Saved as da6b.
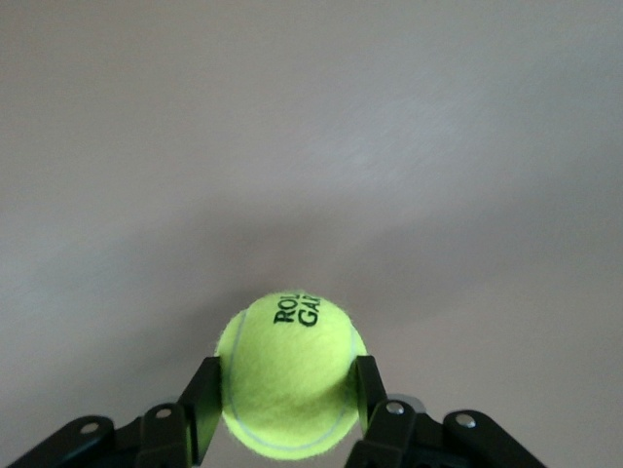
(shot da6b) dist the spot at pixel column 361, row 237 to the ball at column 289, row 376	13 centimetres
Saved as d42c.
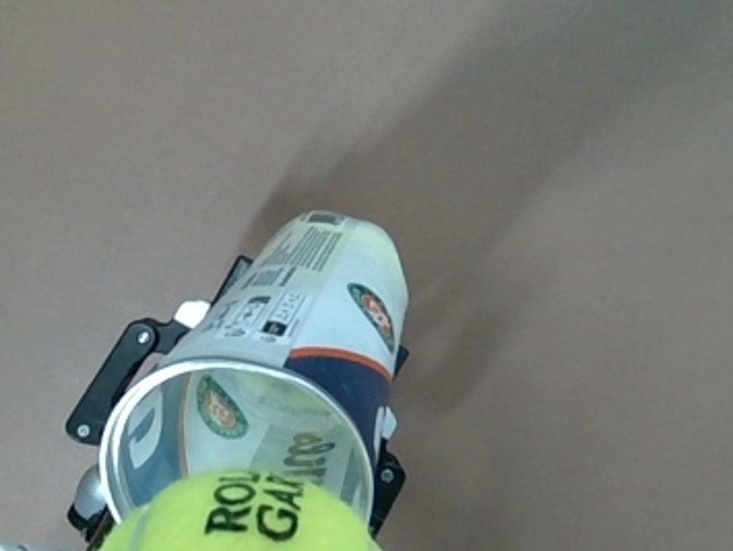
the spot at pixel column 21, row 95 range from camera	42 centimetres
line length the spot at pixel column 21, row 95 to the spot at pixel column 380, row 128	19 centimetres
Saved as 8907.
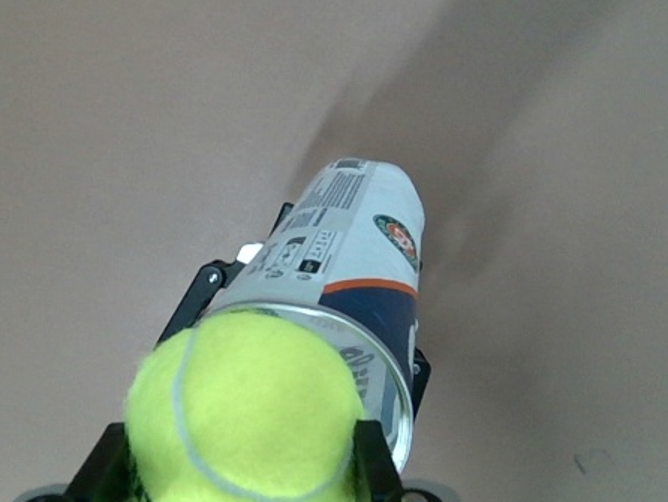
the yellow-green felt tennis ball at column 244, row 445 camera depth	13 centimetres
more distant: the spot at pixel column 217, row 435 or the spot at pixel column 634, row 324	The spot at pixel column 634, row 324
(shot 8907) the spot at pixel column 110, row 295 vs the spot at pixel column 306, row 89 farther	The spot at pixel column 110, row 295
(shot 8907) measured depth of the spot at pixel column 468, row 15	36 centimetres
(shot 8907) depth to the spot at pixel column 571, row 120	37 centimetres
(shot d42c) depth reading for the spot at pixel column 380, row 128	41 centimetres
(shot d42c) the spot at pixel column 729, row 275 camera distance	42 centimetres
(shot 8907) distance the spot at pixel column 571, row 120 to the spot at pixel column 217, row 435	32 centimetres
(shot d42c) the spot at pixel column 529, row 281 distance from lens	42 centimetres
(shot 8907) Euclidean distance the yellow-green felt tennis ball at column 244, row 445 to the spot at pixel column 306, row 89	29 centimetres
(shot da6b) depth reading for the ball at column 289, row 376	13 centimetres
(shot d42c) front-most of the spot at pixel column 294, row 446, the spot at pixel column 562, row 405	The spot at pixel column 294, row 446
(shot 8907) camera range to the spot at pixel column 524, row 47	36 centimetres
